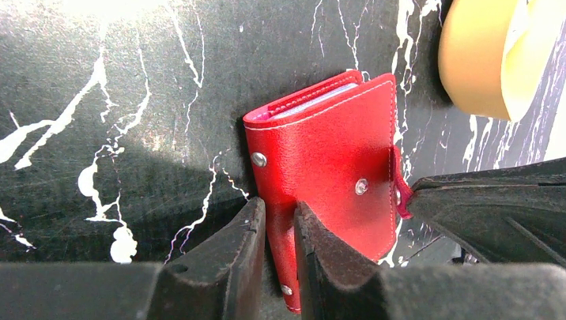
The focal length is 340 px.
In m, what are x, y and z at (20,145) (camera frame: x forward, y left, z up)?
(0.089, 0.069, 0.004)

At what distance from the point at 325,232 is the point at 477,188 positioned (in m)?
0.070

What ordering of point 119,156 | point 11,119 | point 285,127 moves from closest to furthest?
point 11,119
point 119,156
point 285,127

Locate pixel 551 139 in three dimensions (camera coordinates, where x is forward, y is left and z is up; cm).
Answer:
(59.2, -47.1, 3.6)

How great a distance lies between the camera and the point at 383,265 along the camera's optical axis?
251 millimetres

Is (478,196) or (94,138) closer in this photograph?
(94,138)

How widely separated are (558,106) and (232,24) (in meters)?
0.654

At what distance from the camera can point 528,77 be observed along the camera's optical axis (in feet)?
0.867

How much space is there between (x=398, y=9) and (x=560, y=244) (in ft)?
0.450

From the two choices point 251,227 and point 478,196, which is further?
point 478,196

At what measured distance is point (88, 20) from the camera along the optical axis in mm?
93

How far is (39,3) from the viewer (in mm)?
85

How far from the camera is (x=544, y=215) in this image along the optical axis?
4.81 inches

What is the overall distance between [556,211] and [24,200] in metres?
0.166

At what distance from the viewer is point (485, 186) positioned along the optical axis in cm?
13.2

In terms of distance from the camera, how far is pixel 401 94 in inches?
8.37

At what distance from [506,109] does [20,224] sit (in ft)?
0.850

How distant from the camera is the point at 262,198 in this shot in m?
0.145

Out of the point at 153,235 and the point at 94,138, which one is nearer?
the point at 94,138

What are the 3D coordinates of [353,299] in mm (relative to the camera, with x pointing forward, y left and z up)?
(43, -9, -18)

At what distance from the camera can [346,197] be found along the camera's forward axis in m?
0.165

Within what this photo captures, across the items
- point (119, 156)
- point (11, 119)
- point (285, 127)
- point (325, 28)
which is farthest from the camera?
point (325, 28)

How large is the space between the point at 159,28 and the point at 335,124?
7.6cm
